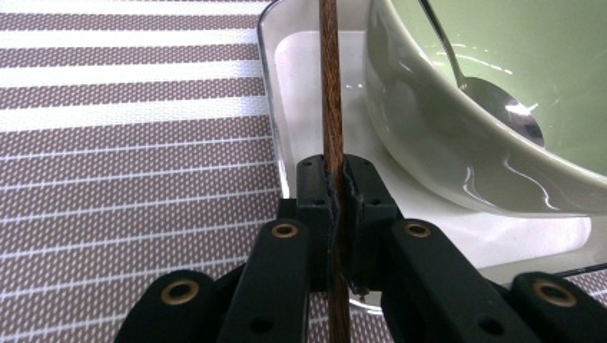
measured depth of the spot at pixel (554, 195): 77mm
nearer the camera, the spot at pixel (385, 15) or the brown wooden chopstick located at (329, 86): the spot at pixel (385, 15)
the metal spoon located at (500, 107) z distance from camera: 132mm
the spot at pixel (98, 109)–the spot at pixel (549, 42) distance: 197mm
depth diff the spot at pixel (32, 25) - the spot at pixel (268, 293): 89mm
